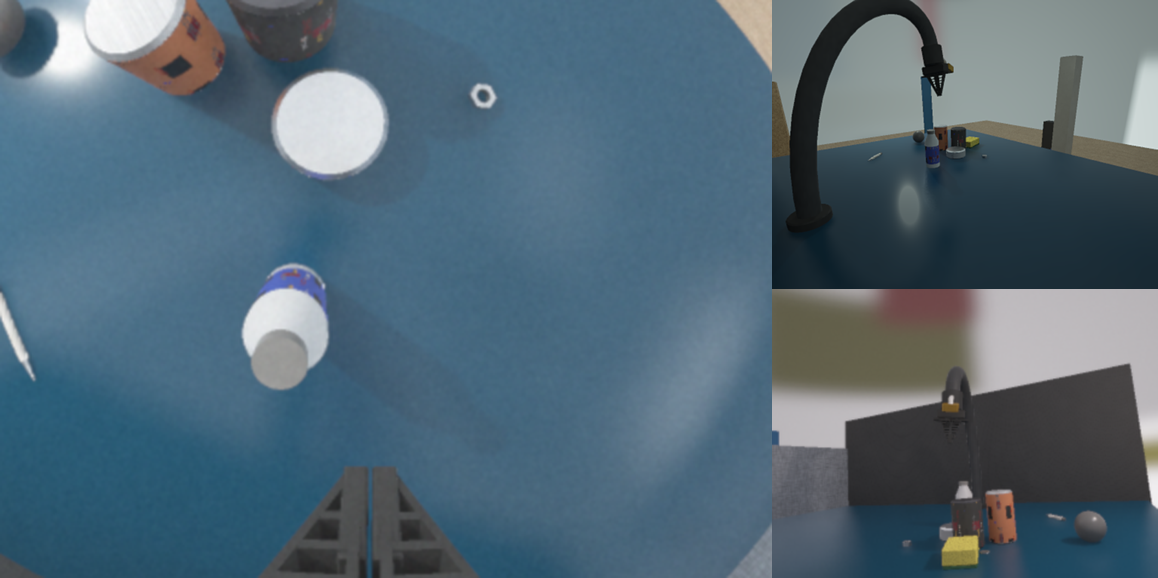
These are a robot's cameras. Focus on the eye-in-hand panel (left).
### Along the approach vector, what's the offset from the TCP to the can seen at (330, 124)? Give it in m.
About 0.239 metres

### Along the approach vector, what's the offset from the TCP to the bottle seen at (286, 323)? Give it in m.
About 0.143 metres

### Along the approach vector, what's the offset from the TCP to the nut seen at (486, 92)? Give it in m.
About 0.284 metres

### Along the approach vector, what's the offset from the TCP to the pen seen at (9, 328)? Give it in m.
About 0.220 metres

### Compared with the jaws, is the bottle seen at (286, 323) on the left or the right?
Left

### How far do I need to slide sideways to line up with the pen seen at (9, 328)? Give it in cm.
Left by 35.4 centimetres

